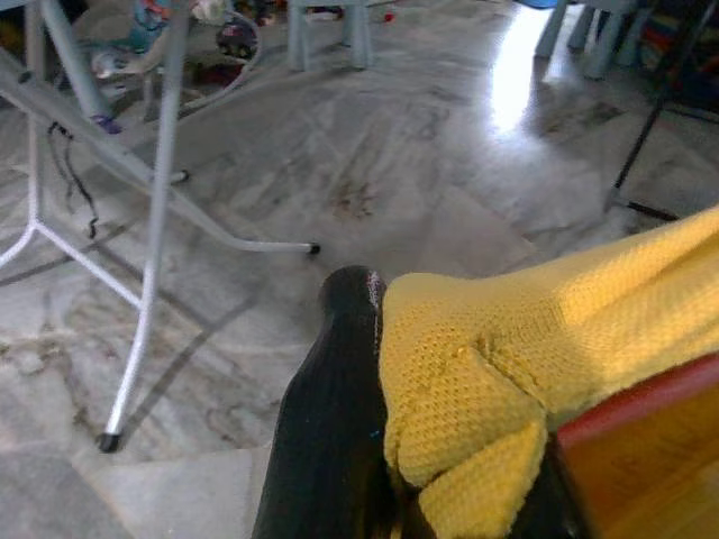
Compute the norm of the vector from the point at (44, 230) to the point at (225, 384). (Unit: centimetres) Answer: 50.1
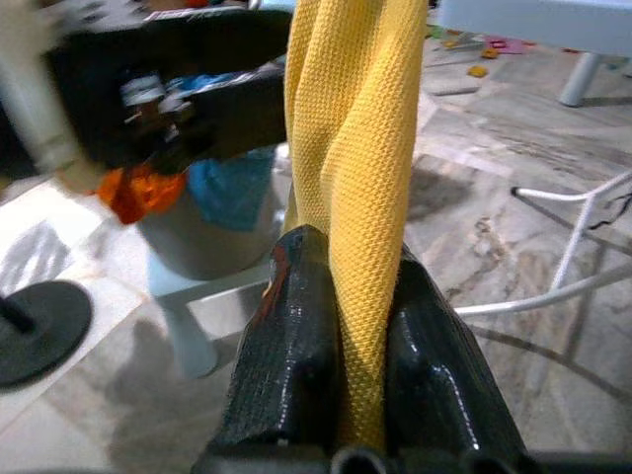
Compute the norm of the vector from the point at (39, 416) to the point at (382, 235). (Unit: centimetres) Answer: 107.4
